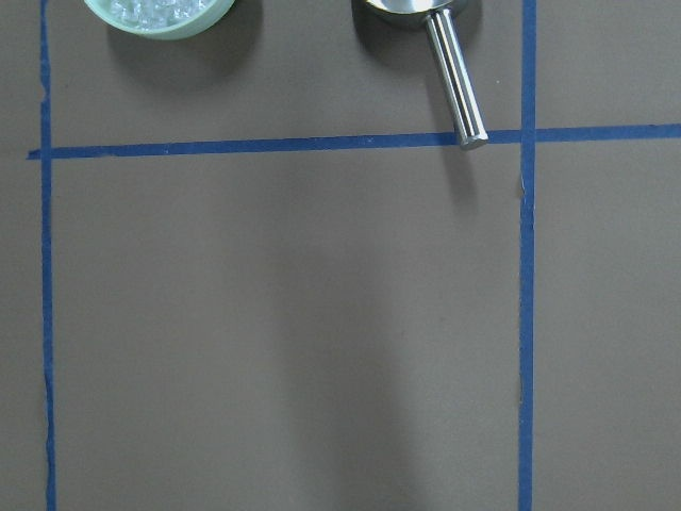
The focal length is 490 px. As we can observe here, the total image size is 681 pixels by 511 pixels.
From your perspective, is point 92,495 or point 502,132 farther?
point 92,495

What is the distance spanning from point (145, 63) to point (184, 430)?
0.31 metres

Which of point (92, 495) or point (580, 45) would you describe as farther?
point (92, 495)

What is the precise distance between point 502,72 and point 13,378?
1.594 ft

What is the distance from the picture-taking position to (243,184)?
0.40 m

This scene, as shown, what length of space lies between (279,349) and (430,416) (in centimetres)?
13.0

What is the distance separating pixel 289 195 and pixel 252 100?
0.08 meters

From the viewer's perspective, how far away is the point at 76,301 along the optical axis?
1.396 ft

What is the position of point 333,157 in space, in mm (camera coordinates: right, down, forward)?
(-7, -77, 389)

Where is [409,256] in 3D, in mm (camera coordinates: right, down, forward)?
(52, 2, 383)

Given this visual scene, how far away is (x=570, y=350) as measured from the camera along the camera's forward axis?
367 millimetres

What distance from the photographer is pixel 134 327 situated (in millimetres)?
418

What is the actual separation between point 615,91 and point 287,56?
24.8 centimetres

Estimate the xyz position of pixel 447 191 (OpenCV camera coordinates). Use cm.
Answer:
(8.1, -4.8, 37.7)

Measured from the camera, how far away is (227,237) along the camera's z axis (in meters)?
0.40

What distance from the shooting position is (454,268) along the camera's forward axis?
37.8cm

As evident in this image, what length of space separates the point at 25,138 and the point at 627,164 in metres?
0.49

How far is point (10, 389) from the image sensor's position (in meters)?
0.44

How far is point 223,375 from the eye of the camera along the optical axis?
407mm

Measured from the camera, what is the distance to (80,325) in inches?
16.74

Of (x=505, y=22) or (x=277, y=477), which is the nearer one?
(x=505, y=22)
